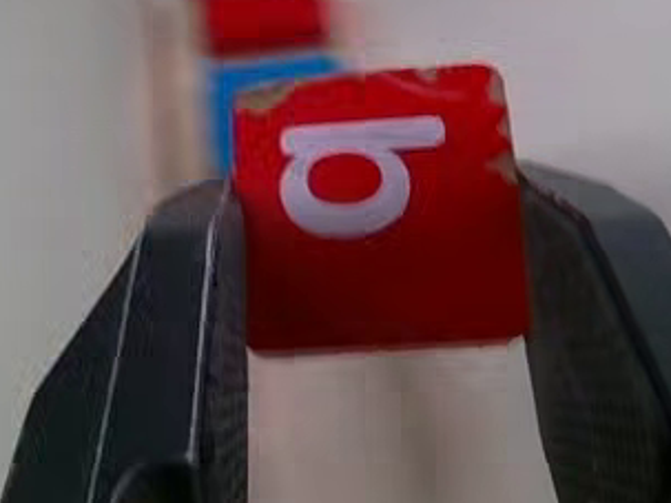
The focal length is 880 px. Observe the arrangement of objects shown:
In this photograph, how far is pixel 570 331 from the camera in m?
0.08

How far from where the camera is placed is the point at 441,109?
0.318 feet

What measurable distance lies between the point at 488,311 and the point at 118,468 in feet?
0.16

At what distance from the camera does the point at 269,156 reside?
9.7 centimetres

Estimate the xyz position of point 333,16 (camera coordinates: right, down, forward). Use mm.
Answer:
(-1, -59, 214)

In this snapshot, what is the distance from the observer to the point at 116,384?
65mm

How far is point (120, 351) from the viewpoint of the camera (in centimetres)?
6.7

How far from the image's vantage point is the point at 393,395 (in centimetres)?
17.1

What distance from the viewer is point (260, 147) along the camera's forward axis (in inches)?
3.83

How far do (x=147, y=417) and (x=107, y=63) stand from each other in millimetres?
165

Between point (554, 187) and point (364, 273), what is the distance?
0.02 metres

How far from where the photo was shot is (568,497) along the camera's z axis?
3.31 inches

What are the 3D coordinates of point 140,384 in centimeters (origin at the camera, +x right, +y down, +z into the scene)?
(-1.4, 1.0, 6.5)

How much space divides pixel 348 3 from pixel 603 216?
152 mm

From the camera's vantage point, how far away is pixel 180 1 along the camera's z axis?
0.22 meters

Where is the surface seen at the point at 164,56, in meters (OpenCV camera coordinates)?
(-0.042, -0.048, 0.210)
